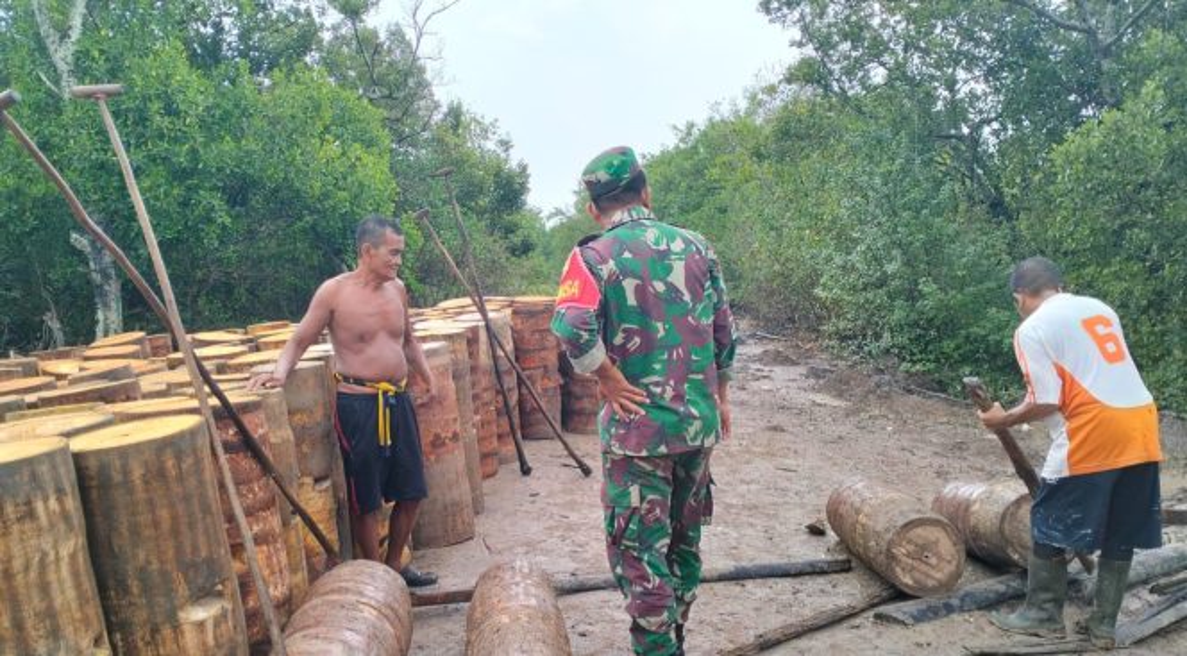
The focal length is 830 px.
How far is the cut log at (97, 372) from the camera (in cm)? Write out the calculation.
Edge pixels: (66, 378), (136, 371)
Actual span ≈ 37.6 cm
Span in pixels = √((136 − 66)² + (378 − 371)²) = 70 px
Distance = focal length × actual span ÷ span in pixels = 830 × 37.6 ÷ 70 = 445.8 cm
